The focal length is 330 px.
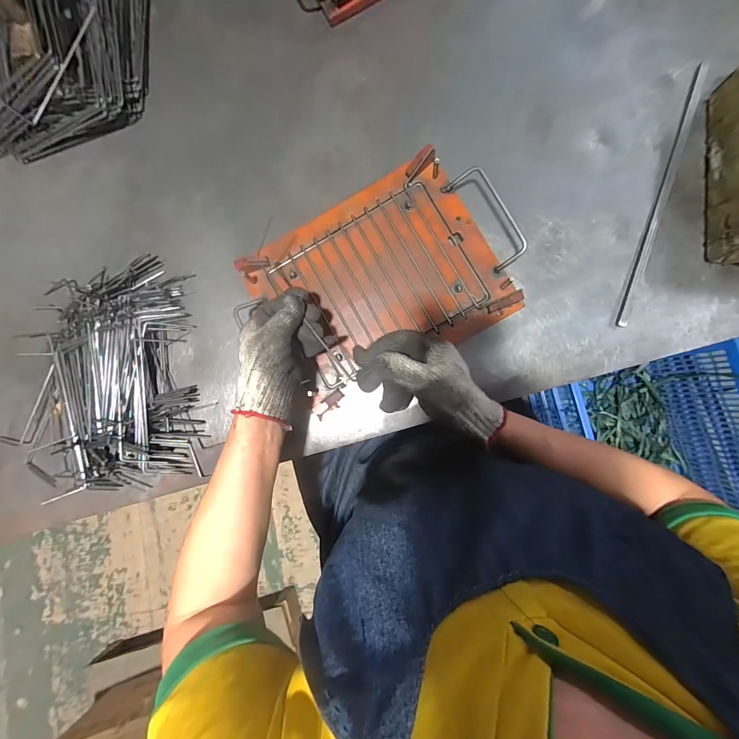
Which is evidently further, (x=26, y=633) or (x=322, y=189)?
(x=26, y=633)

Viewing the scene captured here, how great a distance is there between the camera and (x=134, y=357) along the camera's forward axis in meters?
0.45

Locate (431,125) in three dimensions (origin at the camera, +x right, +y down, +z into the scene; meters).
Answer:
(0.085, -0.334, 0.451)

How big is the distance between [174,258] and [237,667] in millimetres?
489

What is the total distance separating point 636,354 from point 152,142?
2.468 feet

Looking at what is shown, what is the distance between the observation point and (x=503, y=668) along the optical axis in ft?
0.55

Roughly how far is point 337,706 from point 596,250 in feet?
1.71

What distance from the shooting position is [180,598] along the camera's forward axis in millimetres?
287

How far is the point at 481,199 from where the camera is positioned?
452 millimetres

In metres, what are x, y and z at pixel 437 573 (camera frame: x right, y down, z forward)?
(0.047, 0.142, 0.229)

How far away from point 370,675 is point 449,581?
7.1cm

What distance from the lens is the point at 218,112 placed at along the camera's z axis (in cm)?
49.7

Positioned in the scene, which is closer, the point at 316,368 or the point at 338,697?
the point at 338,697

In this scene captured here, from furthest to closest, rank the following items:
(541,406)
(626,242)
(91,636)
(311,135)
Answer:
(91,636), (541,406), (311,135), (626,242)

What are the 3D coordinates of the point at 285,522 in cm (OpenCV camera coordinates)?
(-29.6, 54.1, 116.0)

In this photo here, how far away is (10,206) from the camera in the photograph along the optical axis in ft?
1.73

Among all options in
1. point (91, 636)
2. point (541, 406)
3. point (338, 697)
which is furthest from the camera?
point (91, 636)

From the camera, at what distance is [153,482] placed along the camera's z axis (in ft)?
1.54

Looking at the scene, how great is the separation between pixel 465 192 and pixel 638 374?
96.2 cm

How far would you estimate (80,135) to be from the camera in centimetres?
52.1

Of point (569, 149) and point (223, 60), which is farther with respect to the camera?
point (223, 60)

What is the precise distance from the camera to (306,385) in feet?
1.43

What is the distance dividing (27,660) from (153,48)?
1.99 metres
